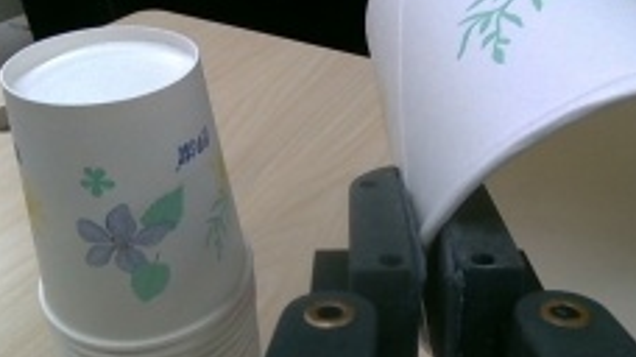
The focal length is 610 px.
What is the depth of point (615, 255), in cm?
16.3
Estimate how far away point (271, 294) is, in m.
0.34
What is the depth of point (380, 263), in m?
0.08
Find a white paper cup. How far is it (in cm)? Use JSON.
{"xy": [129, 204], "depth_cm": 16.6}
